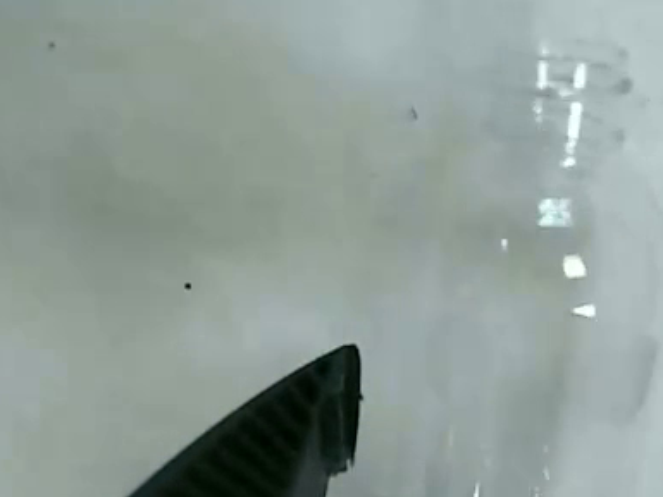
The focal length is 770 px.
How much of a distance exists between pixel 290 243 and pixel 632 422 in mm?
78

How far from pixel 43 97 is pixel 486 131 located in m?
0.079

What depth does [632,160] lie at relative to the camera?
5.25 inches

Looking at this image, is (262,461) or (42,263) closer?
(262,461)

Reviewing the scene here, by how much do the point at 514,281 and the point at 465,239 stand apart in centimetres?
1.2

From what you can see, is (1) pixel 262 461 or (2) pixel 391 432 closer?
(1) pixel 262 461

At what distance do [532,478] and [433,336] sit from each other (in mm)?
40

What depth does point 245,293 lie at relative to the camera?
15.4 cm

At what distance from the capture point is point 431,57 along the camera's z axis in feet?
0.436

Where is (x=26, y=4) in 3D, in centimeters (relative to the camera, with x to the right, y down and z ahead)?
(-5.1, -4.1, 14.1)

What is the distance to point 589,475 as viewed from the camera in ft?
0.517

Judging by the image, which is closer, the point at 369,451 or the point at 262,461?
the point at 262,461

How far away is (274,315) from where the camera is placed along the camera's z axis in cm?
15.5

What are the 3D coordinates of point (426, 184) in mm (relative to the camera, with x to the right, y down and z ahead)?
(17, -12, 141)

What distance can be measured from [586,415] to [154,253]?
92 mm

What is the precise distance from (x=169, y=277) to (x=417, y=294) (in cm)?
4.8

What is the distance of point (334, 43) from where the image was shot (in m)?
0.135

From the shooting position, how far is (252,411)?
116mm

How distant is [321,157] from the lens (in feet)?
0.466

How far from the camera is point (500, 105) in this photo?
134mm

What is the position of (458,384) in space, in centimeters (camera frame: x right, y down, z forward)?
(2.6, 2.8, 15.4)
